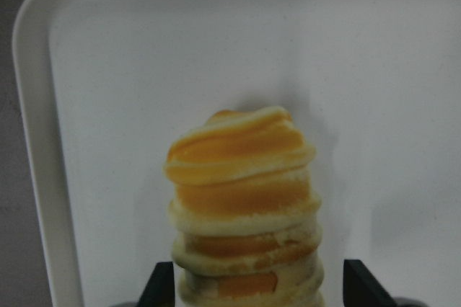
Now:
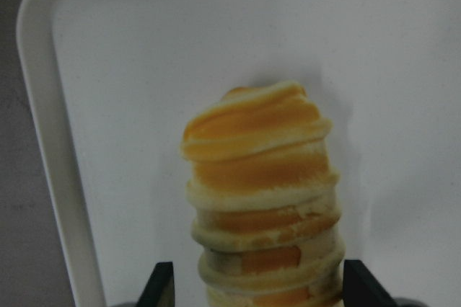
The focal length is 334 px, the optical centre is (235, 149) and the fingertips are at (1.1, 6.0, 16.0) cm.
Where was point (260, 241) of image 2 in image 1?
[237, 267]
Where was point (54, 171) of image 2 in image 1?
[41, 177]
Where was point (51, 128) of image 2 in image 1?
[41, 135]
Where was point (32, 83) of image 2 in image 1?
[24, 89]
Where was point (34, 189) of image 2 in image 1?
[20, 192]
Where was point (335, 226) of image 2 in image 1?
[314, 253]
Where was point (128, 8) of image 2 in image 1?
[125, 22]
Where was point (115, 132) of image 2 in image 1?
[104, 143]
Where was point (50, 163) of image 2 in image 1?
[38, 170]
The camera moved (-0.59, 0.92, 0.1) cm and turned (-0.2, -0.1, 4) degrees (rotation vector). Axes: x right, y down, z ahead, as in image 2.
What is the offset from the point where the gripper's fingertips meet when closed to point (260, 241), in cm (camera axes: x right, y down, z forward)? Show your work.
Match in image 1: (237, 267)
Lens distortion: small
Without the rotation = (237, 267) rotated by (0.2, 0.1, -4) degrees = (246, 265)
Parallax in y = 265 - 241 = 24 px
Pixels from centre = 265 - 149 = 116 px
Depth = (focal length * move down - pixels from centre * move ahead) / parallax = (334 * 0.92 - 116 * 0.1) / 24 = (307.28 - 11.6) / 24 = 295.68 / 24 = 12.3 cm
Right of the camera = (x - centre x) * depth / focal length = (260 - 235) * 12.3 / 334 = 0.9 cm
Down from the camera = (y - centre y) * depth / focal length = (241 - 149) * 12.3 / 334 = 3.4 cm
From the fingertips = (right, down, depth) - fingertips = (0.9, 3.4, 12.3) - (1.1, 6.0, 16.0) = (-0.2, -2.6, -3.7) cm
Would closing now pinch that exact spot? no
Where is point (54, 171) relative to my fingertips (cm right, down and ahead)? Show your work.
Match in image 1: (41, 177)
Lens distortion: small
Without the rotation = (41, 177) rotated by (0.2, 0.1, -4) degrees = (44, 189)
Parallax in y = 189 - 171 = 18 px
Pixels from centre = 189 - 149 = 40 px
Depth = (focal length * move down - pixels from centre * move ahead) / parallax = (334 * 0.92 - 40 * 0.1) / 18 = (307.28 - 4) / 18 = 303.28 / 18 = 16.8 cm
Right of the camera = (x - centre x) * depth / focal length = (54 - 235) * 16.8 / 334 = -9.1 cm
Down from the camera = (y - centre y) * depth / focal length = (171 - 149) * 16.8 / 334 = 1.1 cm
From the fingertips = (right, down, depth) - fingertips = (-9.1, 1.1, 16.8) - (1.1, 6.0, 16.0) = (-10.2, -4.9, 0.8) cm
Would closing now pinch that exact spot? no
